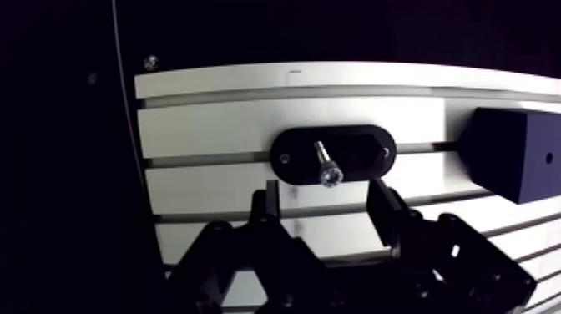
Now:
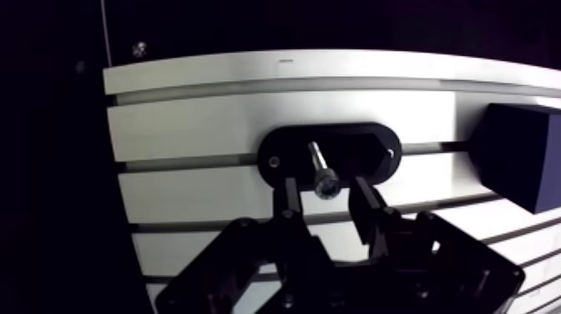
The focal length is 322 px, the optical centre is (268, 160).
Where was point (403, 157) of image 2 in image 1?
[398, 156]
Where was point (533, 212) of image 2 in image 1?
[517, 202]
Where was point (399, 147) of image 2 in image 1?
[394, 146]
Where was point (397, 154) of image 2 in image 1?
[392, 152]
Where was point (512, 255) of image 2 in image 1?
[508, 251]
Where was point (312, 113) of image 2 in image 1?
[318, 117]
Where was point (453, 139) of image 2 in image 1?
[444, 139]
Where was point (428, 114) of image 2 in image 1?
[420, 118]
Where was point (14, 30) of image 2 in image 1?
[49, 38]
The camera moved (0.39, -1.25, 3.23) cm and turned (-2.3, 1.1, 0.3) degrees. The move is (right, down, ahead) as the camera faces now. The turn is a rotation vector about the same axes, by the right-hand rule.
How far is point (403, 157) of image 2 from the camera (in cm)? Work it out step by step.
Match in image 1: (398, 156)
Lens distortion: too large to triangulate
Depth ≈ 23.1 cm
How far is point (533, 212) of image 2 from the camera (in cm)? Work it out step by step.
Match in image 1: (517, 202)
Lens distortion: too large to triangulate
Depth ≈ 17.4 cm
